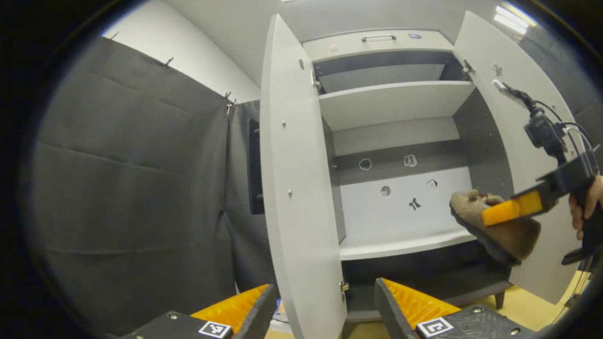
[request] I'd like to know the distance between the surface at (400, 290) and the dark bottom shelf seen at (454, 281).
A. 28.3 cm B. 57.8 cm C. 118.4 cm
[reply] B
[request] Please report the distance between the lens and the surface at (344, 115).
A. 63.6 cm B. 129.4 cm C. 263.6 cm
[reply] A
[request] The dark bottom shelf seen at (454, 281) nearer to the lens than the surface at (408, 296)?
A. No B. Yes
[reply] A
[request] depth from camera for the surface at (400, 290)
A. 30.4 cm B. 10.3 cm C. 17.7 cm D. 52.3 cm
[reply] B
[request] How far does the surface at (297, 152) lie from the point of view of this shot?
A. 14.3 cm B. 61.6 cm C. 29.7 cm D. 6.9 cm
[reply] C
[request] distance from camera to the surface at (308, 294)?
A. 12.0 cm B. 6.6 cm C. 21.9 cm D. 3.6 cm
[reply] C
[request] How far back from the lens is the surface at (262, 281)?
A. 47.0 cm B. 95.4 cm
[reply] B
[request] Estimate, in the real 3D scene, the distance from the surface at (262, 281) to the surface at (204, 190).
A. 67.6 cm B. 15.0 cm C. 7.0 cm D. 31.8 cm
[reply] A
